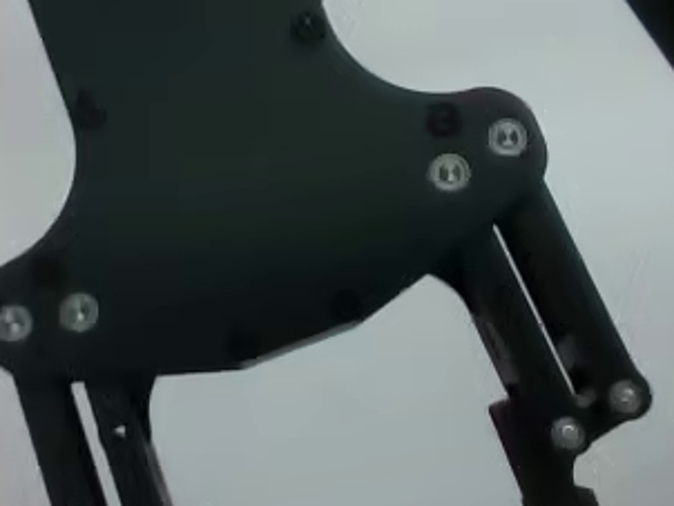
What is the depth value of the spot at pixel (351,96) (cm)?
19.2 centimeters
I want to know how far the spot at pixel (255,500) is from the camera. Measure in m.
0.405 meters
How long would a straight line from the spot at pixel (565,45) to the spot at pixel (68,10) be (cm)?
36.6 centimeters
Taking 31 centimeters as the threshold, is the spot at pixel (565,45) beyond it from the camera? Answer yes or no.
yes
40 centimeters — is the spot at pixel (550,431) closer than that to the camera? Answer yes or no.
yes
